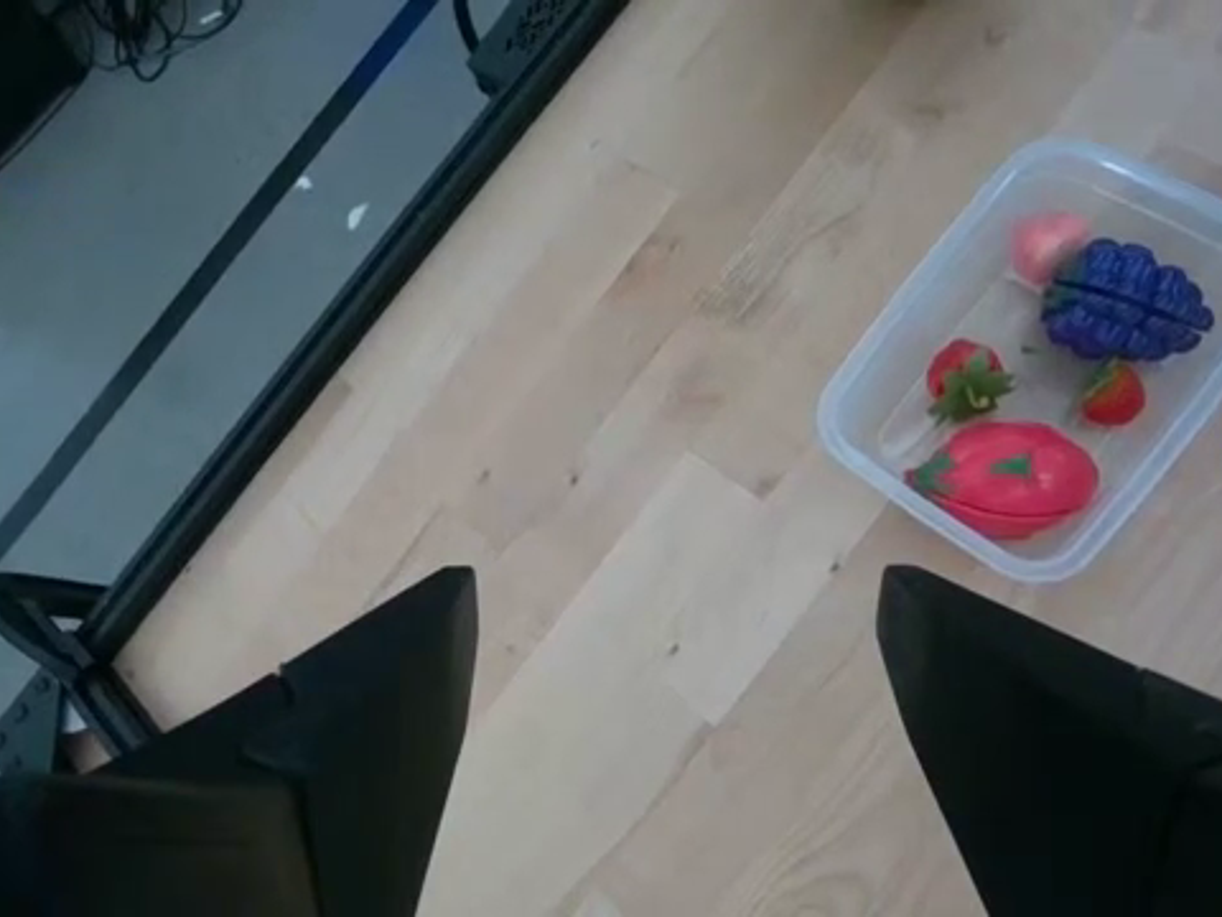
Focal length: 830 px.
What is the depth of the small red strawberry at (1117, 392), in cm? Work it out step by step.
True size: about 2.6 cm
Edge pixels: (1102, 424), (1130, 367)
Apparent size = sqrt((1130 - 1102)^2 + (424 - 367)^2) = 64 px
Distance from the camera = focal length * true size / apparent size = 830 * 2.6 / 64 = 33.7 cm
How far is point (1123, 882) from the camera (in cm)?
6.4
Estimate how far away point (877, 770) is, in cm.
35.5
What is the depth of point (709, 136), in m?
0.46
